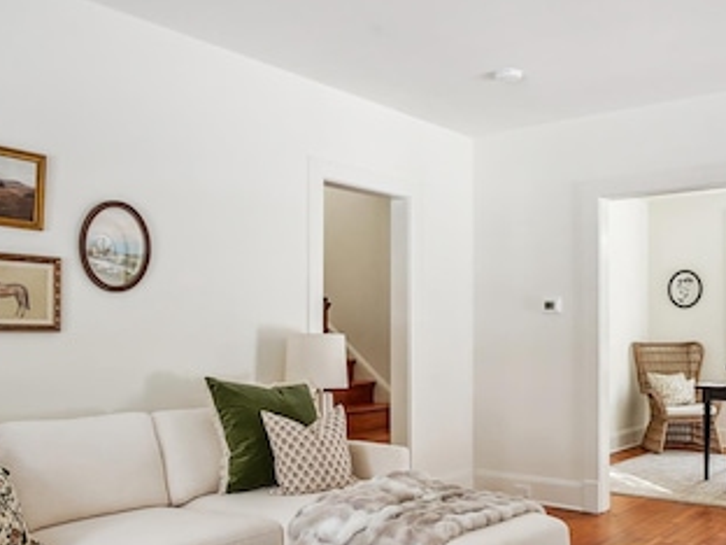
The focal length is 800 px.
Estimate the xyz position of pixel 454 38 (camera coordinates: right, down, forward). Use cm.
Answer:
(45, -112, 396)

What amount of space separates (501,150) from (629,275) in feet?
10.4

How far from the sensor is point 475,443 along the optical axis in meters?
5.71

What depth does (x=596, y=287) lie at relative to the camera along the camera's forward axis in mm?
5215

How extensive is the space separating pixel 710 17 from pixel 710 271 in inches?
198

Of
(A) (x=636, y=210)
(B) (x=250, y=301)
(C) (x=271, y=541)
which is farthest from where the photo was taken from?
(A) (x=636, y=210)

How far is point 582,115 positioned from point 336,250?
282 centimetres

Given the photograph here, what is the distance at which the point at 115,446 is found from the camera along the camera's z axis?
10.4 ft

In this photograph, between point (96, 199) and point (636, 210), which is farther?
point (636, 210)

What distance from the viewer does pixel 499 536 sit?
2609mm

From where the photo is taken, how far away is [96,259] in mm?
3534

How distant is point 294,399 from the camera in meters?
3.64

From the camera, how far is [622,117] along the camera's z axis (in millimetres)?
5211

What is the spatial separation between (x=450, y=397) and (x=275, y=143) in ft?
7.29

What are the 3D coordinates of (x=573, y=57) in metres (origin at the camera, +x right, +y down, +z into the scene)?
(1.09, -1.10, 4.21)

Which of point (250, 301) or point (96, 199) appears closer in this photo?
point (96, 199)

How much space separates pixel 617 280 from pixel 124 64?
570 centimetres

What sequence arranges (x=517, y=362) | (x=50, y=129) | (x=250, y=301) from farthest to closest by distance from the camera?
(x=517, y=362) → (x=250, y=301) → (x=50, y=129)

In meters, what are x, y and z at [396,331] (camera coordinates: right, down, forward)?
(0.23, 0.40, 5.29)

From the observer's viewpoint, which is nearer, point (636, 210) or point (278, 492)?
point (278, 492)

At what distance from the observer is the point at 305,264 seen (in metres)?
4.54

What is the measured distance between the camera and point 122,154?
12.1 ft

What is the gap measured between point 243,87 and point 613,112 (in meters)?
2.45
